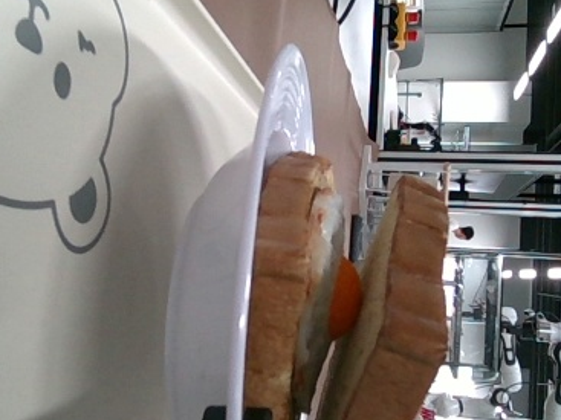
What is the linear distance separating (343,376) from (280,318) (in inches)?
1.18

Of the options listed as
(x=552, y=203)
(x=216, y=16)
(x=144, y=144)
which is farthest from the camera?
(x=552, y=203)

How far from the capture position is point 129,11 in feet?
0.721

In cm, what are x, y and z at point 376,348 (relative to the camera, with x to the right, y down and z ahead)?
(2.5, 3.6, 15.1)

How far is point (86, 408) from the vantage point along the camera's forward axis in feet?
0.638

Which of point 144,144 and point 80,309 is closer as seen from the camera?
point 80,309

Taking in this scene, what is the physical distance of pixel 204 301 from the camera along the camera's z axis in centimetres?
15.5

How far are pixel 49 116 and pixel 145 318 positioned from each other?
9.7 cm

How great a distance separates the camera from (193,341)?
0.156 m

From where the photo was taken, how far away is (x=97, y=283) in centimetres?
20.0

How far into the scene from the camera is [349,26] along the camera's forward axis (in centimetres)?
96.2

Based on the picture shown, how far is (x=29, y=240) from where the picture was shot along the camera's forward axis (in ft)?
0.541

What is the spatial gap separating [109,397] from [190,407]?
6.4 centimetres

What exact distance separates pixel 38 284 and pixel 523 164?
133.7 centimetres

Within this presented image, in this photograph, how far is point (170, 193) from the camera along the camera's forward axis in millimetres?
258

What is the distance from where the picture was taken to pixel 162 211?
251 mm

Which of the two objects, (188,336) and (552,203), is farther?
(552,203)

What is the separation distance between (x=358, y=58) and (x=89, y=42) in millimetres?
986

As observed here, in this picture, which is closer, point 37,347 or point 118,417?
point 37,347

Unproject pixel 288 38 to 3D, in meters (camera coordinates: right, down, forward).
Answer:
(0.006, -0.143, 0.504)

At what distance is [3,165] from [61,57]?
4.3 centimetres

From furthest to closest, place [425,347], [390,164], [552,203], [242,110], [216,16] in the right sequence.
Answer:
[552,203]
[390,164]
[242,110]
[216,16]
[425,347]

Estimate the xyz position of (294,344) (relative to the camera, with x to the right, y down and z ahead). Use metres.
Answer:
(0.004, 0.036, 0.158)
